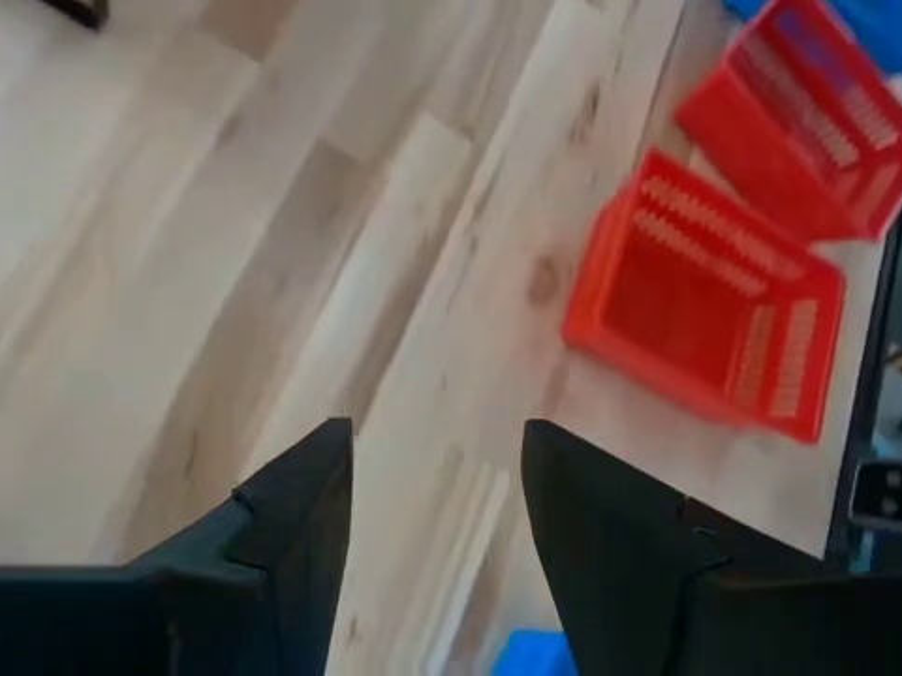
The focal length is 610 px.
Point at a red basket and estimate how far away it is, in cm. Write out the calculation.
Location: (795, 119)
Opposite edges: (731, 48), (896, 212)
Apparent size = √((896 − 731)² + (212 − 48)²) = 233 px
Physical size ≈ 15.9 cm
Distance from the camera = focal length × physical size ÷ apparent size = 610 × 15.9 ÷ 233 = 41.6 cm
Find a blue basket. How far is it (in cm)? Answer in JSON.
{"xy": [897, 40], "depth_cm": 41.7}
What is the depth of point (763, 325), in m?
0.392
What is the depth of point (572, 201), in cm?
37.8
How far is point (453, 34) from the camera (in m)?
0.370
